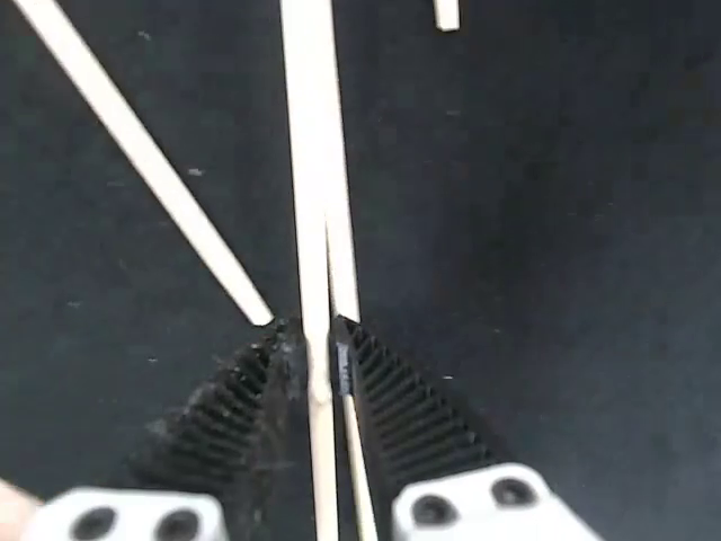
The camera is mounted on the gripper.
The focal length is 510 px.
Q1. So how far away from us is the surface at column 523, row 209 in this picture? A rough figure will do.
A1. 16cm, roughly.

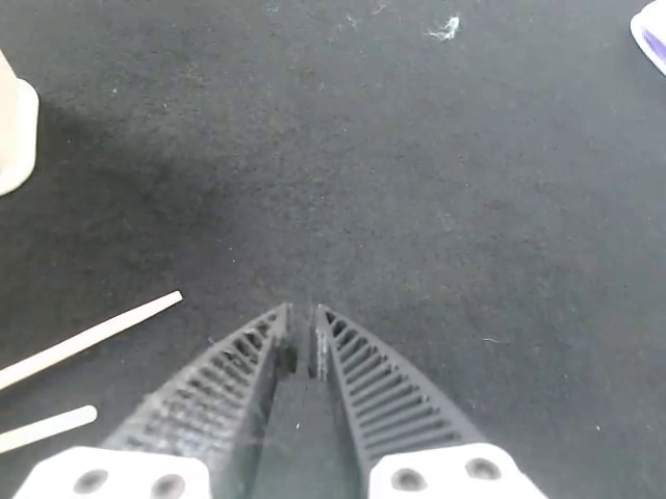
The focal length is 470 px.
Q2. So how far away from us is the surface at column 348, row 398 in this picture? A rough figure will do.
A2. 10cm, roughly.

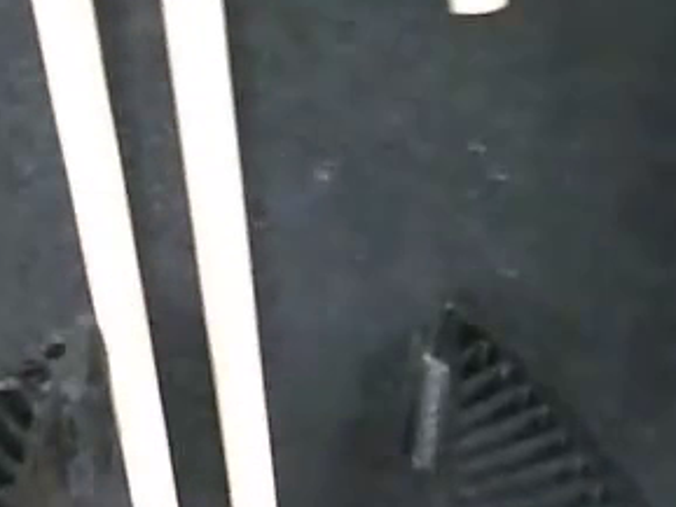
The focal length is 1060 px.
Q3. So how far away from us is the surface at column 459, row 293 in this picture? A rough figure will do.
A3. 14cm, roughly.

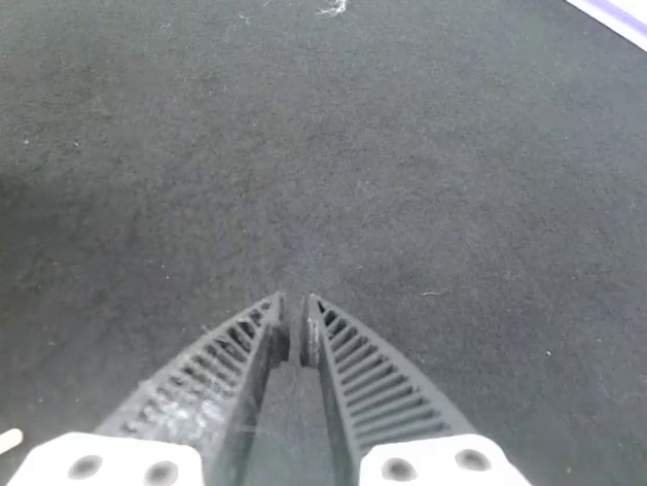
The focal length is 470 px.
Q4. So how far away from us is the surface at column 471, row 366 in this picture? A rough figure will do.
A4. 17cm, roughly.

